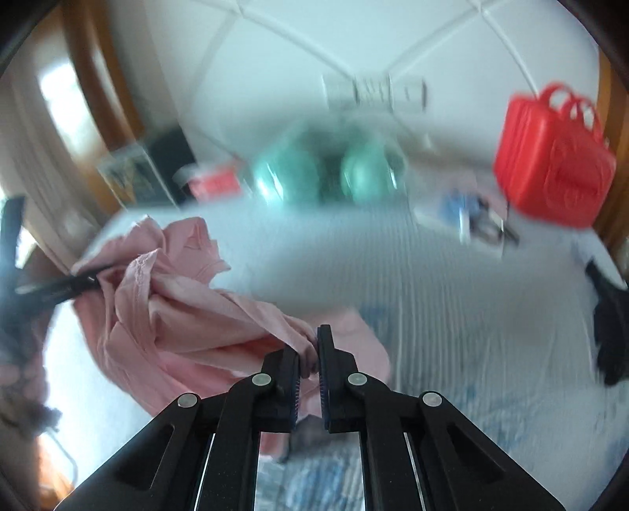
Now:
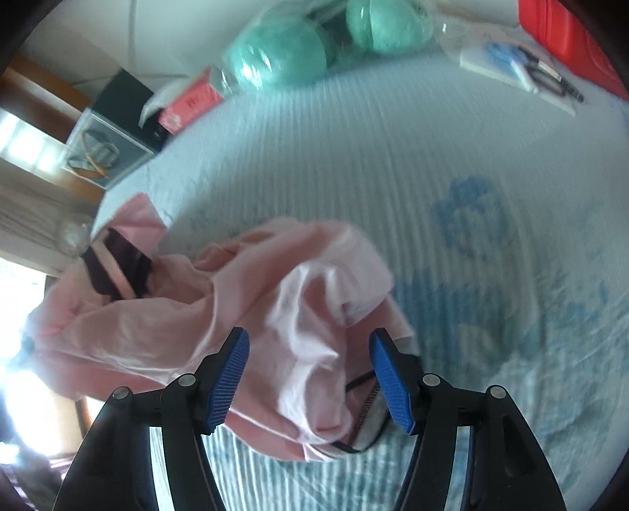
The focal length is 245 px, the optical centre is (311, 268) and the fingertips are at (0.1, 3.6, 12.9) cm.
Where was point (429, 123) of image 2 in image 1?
[365, 261]
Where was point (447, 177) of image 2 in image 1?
[360, 301]
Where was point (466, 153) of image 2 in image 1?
[380, 288]
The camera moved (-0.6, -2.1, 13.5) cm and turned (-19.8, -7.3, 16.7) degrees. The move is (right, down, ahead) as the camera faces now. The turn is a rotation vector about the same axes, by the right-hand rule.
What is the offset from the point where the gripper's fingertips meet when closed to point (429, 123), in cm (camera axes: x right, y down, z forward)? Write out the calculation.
In image 1: (365, 261)
Lens distortion: too large to triangulate
Estimated depth ≈ 15.5 cm
Right of the camera ≈ 9.6 cm
Down from the camera ≈ -11.7 cm
From the fingertips = (right, down, depth) - fingertips = (9.6, -11.7, 15.5) - (0.1, 3.6, 12.9) = (9.5, -15.3, 2.6) cm
Between the fingers? no
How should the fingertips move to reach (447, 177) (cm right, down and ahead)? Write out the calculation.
In image 1: (360, 301)
Lens distortion: too large to triangulate
Estimated depth ≈ 14.1 cm
Right of the camera ≈ 9.3 cm
Down from the camera ≈ -6.2 cm
From the fingertips = (right, down, depth) - fingertips = (9.3, -6.2, 14.1) - (0.1, 3.6, 12.9) = (9.2, -9.8, 1.2) cm
Between the fingers? no
